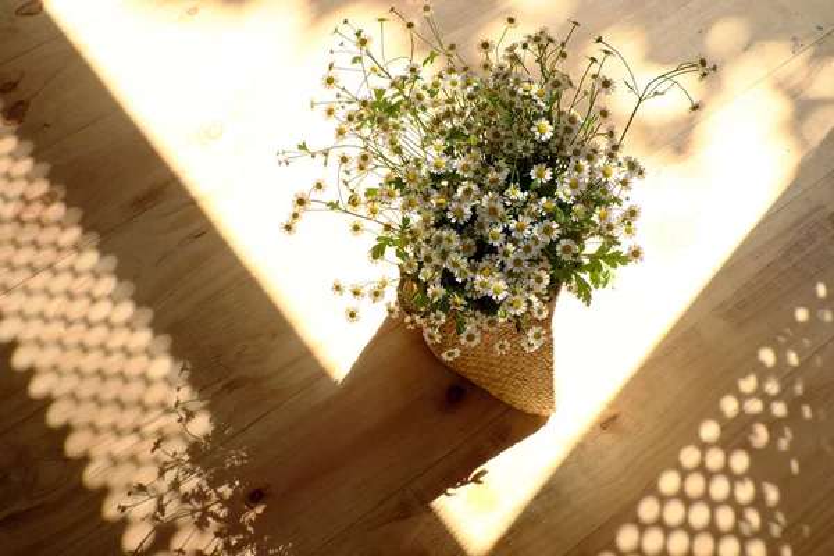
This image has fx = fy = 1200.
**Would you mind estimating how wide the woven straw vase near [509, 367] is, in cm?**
About 12.5 cm

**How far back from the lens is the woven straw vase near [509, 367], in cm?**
About 113.1 cm

